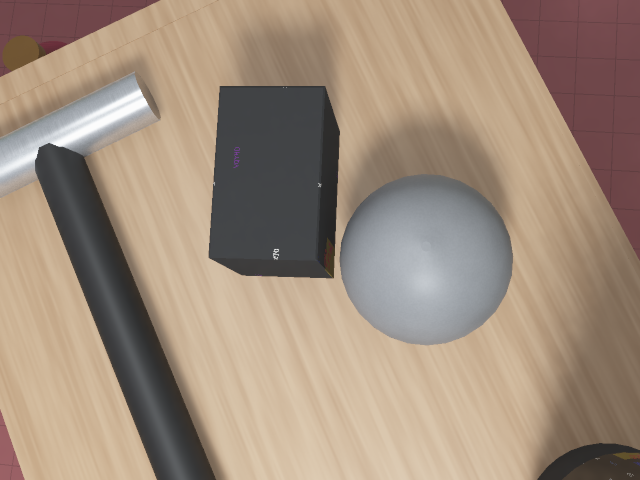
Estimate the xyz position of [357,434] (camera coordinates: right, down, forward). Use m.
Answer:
(0.018, 0.092, 0.374)

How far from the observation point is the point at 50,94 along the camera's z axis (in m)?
0.421

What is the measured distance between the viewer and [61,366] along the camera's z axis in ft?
1.300

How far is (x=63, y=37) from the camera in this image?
2.604ft

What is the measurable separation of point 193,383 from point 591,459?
0.186m

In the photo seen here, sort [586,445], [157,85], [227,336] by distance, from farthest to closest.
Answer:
1. [157,85]
2. [227,336]
3. [586,445]

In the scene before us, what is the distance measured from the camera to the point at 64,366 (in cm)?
39.6

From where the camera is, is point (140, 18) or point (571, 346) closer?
point (571, 346)

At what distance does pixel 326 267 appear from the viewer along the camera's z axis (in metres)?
0.354

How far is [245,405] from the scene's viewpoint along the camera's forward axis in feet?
1.254

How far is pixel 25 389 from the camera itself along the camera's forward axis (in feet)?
1.301

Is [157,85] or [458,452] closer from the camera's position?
[458,452]

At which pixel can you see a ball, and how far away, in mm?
(426, 259), 308 mm

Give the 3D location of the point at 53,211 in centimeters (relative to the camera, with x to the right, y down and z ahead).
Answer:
(-13.1, -1.4, 38.7)

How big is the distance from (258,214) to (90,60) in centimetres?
15.9

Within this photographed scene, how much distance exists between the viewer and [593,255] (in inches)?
14.71

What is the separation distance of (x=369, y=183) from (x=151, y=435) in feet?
0.519

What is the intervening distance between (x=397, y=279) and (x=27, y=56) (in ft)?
1.393
